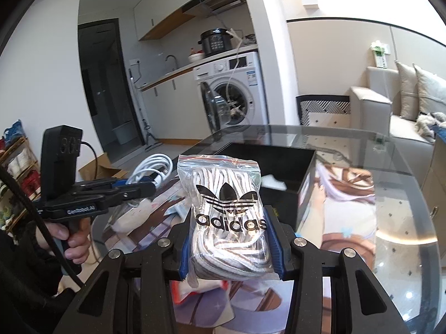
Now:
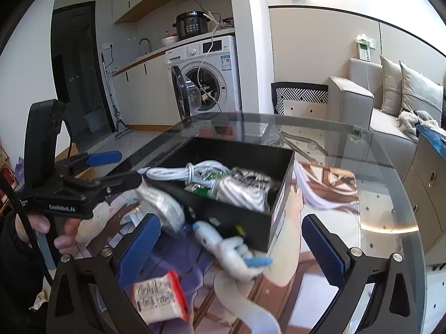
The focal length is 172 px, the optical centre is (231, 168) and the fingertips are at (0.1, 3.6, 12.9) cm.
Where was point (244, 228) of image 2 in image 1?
[278, 211]
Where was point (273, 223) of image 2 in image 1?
[300, 207]
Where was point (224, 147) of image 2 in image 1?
[254, 153]
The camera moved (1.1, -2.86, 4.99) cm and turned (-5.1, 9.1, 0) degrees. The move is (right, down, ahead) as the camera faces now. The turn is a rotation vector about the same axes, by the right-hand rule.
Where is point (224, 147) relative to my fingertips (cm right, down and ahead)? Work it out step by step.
In image 1: (254, 153)
Lens distortion: too large to triangulate
Estimated depth ~ 27.2 cm
Right of the camera = (x - centre x) * depth / focal length = (224 - 231) * 27.2 / 172 = -1.1 cm
Down from the camera = (y - centre y) * depth / focal length = (147 - 168) * 27.2 / 172 = -3.3 cm
From the fingertips = (right, down, depth) - fingertips = (-1.1, -3.3, 27.2) - (0.1, 3.6, 12.9) = (-1.2, -6.9, 14.3) cm
Is that point where the fingertips would close? no
